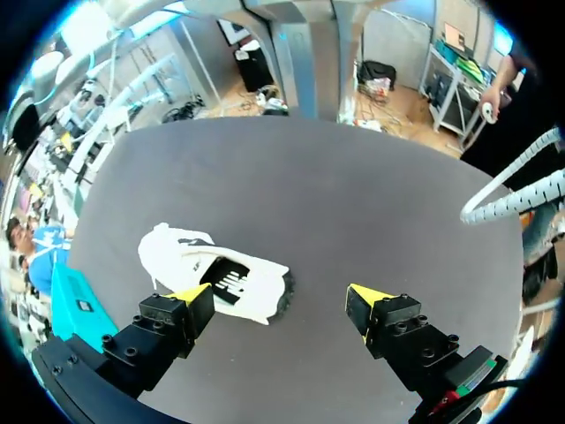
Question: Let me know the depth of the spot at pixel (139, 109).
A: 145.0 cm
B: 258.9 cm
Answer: B: 258.9 cm

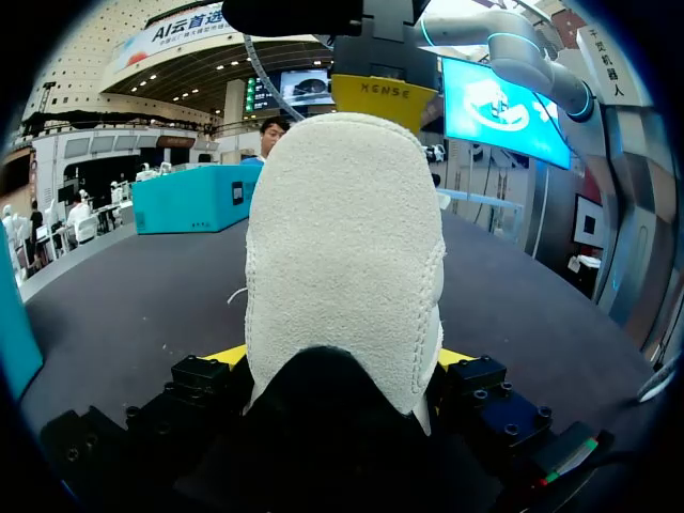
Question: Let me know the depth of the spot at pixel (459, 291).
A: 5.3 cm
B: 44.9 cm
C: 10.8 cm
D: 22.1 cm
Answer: D: 22.1 cm

